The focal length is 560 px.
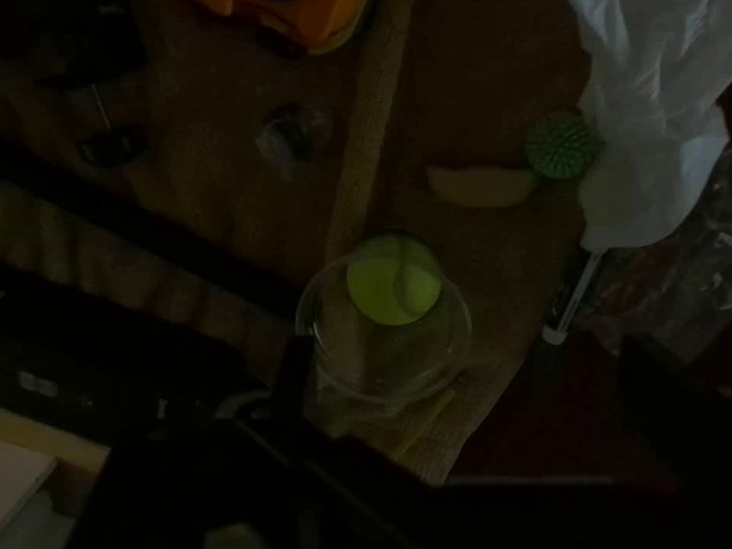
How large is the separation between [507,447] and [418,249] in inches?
8.75

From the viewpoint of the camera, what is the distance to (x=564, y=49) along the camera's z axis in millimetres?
319

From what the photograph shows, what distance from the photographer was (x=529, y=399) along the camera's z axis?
446 millimetres

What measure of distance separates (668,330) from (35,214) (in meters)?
0.455

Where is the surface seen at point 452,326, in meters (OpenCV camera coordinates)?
(0.064, 0.038, 0.416)

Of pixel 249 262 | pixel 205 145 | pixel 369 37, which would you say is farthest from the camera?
pixel 249 262

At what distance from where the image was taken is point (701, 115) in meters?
0.293

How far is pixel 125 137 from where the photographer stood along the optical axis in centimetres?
36.3

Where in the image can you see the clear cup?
[381, 349]

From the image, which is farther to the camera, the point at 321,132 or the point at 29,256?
the point at 29,256

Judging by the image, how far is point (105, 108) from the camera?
0.371 m

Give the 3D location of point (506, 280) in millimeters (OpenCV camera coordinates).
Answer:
(98, 4, 394)

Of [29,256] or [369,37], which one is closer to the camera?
[369,37]

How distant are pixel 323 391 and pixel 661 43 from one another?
12.90 inches

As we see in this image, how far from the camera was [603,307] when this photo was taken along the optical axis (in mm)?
377

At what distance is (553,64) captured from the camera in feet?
1.061

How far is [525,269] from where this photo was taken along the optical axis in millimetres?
388

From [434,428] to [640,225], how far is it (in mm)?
230
